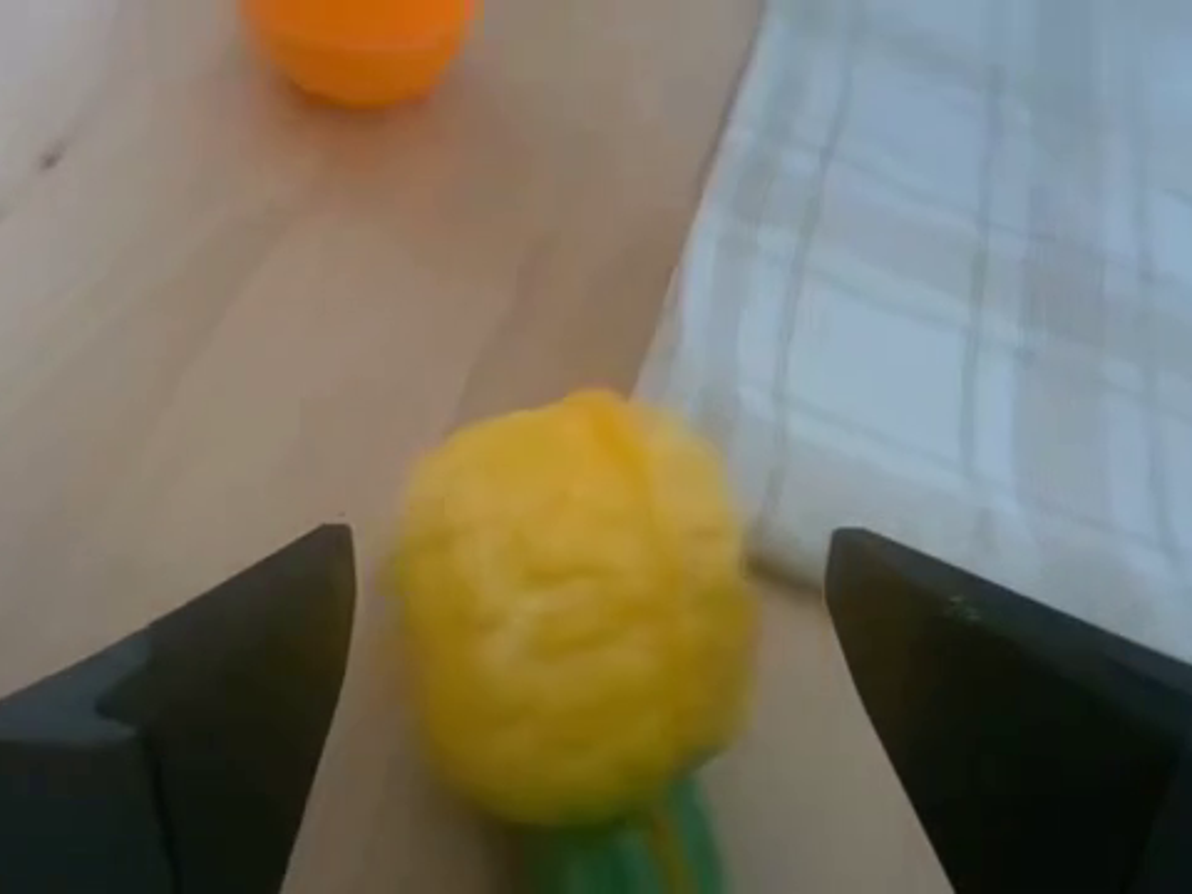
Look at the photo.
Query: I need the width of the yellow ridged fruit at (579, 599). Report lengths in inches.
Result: 1.7in
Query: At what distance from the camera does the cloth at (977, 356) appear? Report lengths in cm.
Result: 17.0cm
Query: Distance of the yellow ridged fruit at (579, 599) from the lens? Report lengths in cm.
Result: 9.3cm
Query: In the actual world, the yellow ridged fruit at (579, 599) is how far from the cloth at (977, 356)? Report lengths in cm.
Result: 12.6cm
